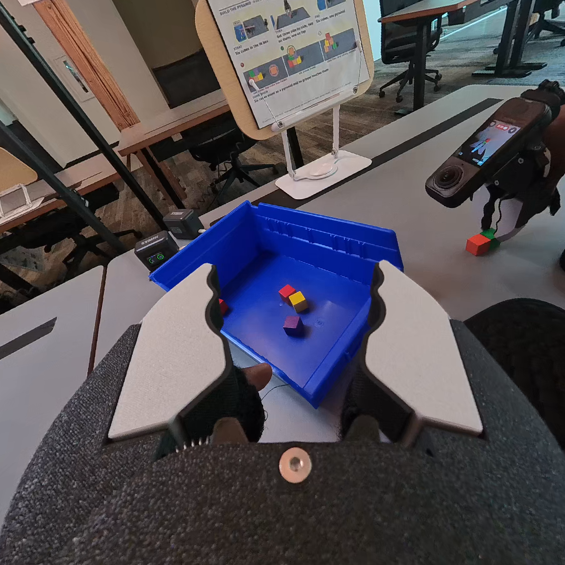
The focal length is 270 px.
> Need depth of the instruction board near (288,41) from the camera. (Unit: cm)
Approximately 50.8 centimeters
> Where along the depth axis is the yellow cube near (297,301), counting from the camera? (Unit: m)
Approximately 0.388 meters
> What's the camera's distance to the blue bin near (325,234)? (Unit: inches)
Approximately 15.3 inches
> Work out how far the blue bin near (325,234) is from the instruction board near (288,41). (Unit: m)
Approximately 0.412 meters
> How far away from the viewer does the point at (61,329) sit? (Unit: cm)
Approximately 56.1 centimeters
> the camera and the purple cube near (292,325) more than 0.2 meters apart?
Yes
